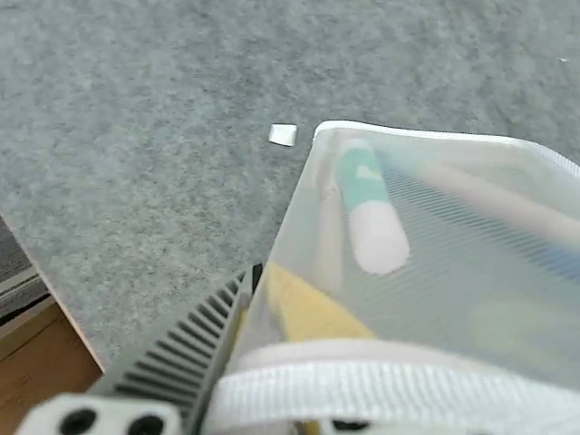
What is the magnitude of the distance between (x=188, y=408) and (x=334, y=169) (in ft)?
0.481

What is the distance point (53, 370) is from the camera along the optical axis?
35.6cm

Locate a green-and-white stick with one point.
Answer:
(367, 213)

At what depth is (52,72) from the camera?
236 mm

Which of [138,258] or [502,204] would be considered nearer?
[502,204]

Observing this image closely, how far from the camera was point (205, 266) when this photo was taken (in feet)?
0.847

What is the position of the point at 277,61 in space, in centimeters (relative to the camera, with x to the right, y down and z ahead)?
(-0.1, -8.8, 24.1)

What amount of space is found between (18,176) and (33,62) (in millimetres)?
66

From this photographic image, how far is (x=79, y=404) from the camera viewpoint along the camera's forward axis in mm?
58

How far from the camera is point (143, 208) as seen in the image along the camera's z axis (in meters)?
0.251

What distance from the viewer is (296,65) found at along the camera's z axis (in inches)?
9.53

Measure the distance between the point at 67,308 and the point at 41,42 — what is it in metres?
0.157

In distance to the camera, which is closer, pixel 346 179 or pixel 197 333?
pixel 197 333

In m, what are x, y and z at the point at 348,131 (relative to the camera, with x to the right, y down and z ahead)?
(0.039, -0.046, 0.236)

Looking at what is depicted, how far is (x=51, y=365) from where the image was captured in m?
0.356

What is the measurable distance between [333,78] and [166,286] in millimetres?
162

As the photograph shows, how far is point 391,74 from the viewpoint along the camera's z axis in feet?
0.808
